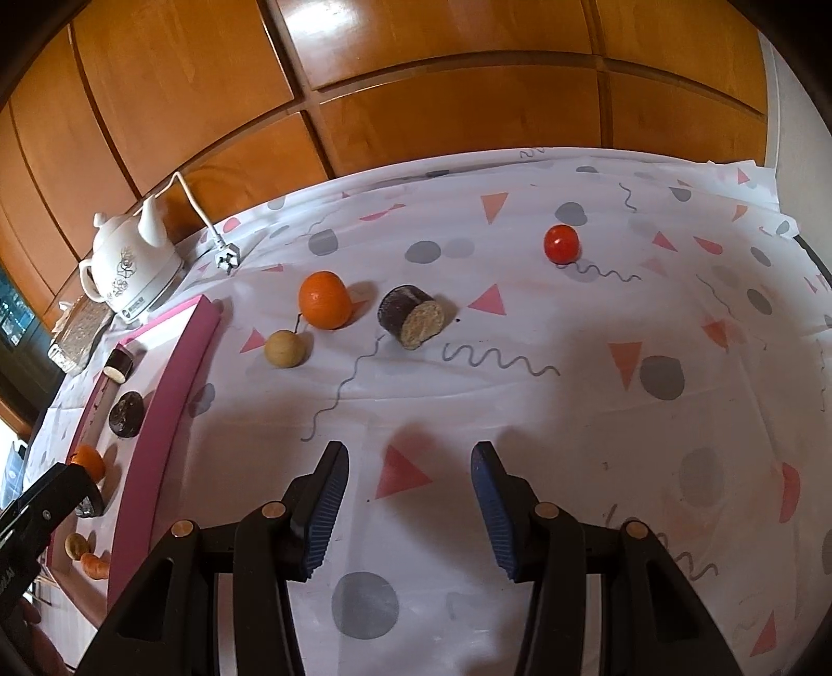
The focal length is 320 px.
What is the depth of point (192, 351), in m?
0.227
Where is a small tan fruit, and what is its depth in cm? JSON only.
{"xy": [284, 349], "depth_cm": 19.8}
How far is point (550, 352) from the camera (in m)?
0.171
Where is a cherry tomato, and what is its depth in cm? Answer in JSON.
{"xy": [560, 243], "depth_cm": 20.4}
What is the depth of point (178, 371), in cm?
20.7
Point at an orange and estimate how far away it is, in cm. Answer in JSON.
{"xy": [324, 300], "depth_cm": 20.5}
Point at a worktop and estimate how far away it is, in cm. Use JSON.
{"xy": [598, 427], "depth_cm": 13.5}
